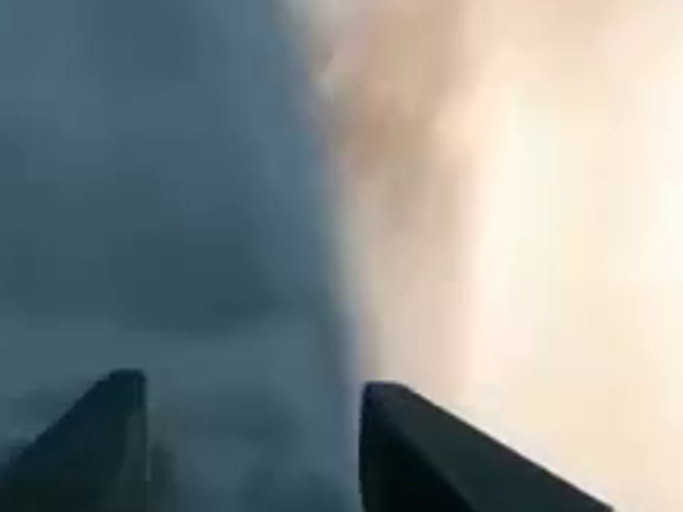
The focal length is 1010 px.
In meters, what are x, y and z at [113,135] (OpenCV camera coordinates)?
(-0.035, -0.018, 0.151)

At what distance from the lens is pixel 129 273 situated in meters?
0.14

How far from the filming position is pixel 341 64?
8.20 inches

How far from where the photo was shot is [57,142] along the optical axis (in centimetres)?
14.6

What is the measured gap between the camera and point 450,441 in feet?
0.31

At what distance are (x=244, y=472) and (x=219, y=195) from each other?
46 millimetres

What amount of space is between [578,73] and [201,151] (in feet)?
0.39

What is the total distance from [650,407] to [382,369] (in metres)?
0.05

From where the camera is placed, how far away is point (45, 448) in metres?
0.08

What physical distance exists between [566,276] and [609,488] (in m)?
0.04

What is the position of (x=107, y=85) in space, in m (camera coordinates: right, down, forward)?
(-0.037, -0.027, 0.155)

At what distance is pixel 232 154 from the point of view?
16.0 centimetres

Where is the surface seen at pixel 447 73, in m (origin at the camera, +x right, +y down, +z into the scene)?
(0.021, -0.039, 0.223)

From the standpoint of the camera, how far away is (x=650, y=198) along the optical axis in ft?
0.74

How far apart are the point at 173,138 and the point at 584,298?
0.09m

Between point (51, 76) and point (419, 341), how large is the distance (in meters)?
0.07

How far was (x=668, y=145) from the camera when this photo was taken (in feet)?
0.80

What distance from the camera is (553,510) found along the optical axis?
0.08m
